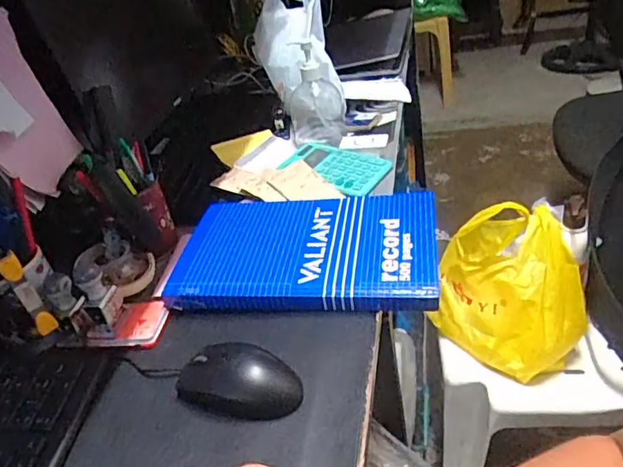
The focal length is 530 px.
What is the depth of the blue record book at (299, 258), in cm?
60.6
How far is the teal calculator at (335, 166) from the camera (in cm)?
77.8
